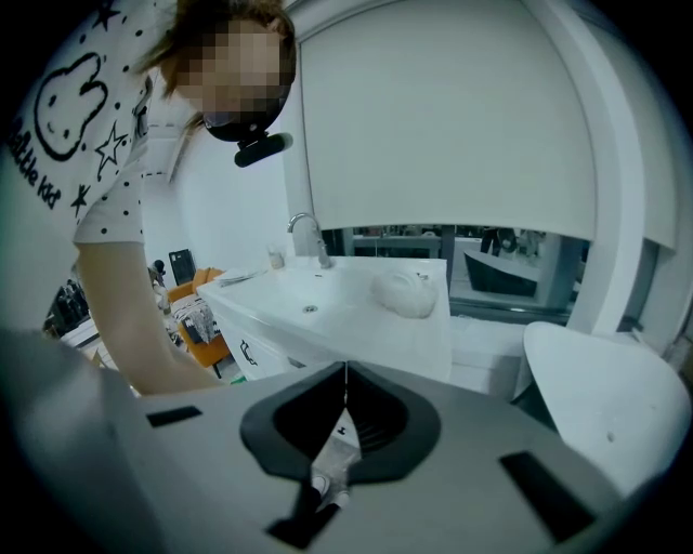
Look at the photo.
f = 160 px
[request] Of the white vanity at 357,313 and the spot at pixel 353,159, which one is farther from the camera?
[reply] the spot at pixel 353,159
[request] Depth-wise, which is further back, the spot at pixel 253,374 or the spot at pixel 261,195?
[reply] the spot at pixel 261,195
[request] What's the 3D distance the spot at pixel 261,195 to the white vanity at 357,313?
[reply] around 960 mm
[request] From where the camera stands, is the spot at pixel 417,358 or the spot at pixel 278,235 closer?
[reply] the spot at pixel 417,358
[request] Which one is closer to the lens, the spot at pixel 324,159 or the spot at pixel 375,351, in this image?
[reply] the spot at pixel 375,351
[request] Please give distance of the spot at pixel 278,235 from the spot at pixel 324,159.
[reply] around 518 mm
